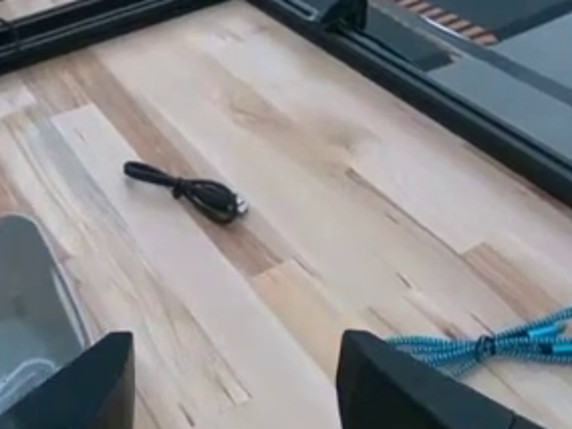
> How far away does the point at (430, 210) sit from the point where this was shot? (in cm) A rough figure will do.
about 49 centimeters
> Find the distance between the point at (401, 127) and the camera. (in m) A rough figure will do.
about 0.57 meters
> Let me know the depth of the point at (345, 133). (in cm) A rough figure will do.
about 56 centimeters
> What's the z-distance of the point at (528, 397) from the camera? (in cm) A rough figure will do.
about 38 centimeters
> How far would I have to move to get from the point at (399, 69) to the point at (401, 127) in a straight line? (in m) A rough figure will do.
about 0.07 meters
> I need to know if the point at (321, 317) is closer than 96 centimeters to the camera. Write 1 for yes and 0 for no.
1
